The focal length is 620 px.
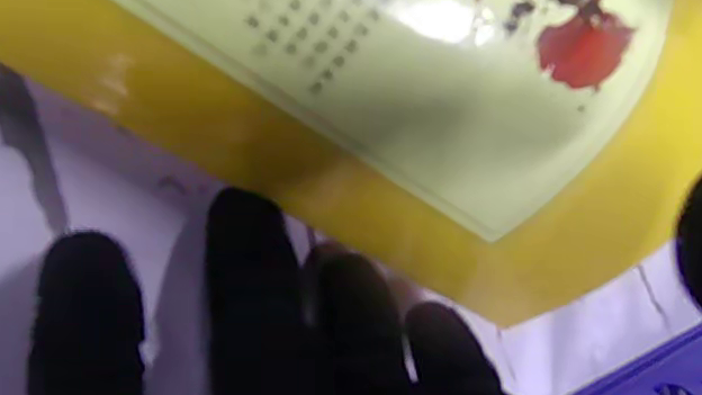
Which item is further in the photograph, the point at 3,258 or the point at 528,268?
the point at 528,268

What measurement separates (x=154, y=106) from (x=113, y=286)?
3.5cm

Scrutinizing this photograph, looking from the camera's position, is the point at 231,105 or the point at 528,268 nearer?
the point at 231,105

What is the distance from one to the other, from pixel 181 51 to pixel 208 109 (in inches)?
0.50

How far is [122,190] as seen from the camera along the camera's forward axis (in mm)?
134

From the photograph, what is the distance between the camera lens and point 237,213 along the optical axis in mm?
131

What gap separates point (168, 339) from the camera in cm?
13.5

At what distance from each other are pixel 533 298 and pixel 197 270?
0.296 ft

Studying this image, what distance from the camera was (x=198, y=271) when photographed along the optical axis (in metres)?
0.141

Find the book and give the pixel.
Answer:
[316,21]

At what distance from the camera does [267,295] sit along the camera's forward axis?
0.353 feet

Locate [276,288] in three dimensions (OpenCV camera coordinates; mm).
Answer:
(-13, 16, 110)

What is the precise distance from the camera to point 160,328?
0.442ft

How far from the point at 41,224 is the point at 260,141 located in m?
0.046

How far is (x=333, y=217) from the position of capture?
0.469 feet

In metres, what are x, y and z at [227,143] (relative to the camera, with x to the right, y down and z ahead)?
(-0.025, -0.011, 0.128)

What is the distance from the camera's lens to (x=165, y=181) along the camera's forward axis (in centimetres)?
14.0
